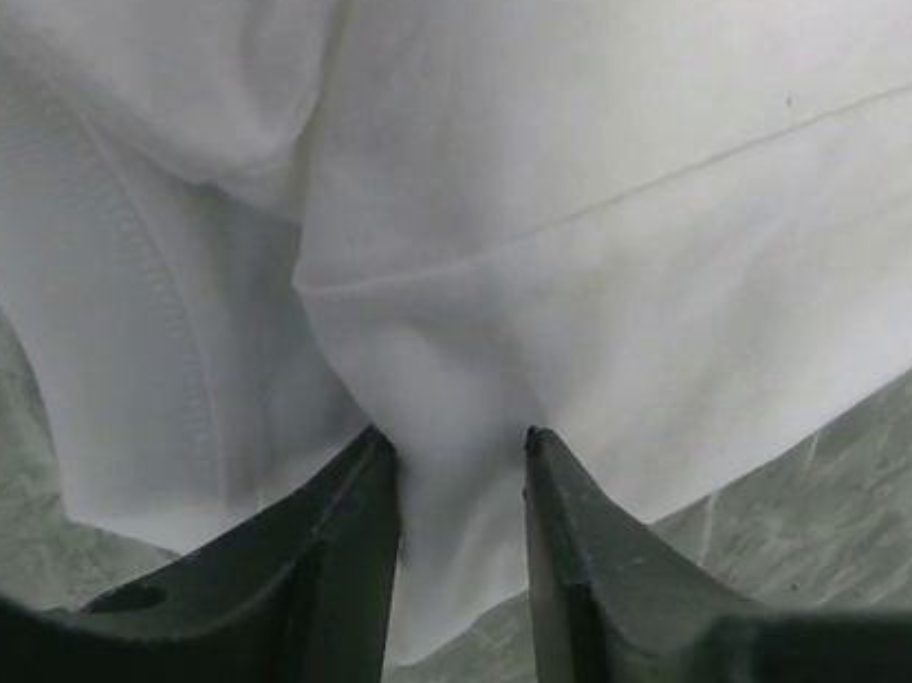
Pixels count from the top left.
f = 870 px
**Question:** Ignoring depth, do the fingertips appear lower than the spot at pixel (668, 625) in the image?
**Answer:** no

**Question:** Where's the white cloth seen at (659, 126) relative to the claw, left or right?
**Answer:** right

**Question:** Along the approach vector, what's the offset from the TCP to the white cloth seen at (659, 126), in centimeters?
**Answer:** roughly 2.7 cm

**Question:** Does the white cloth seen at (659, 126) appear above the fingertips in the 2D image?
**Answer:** yes

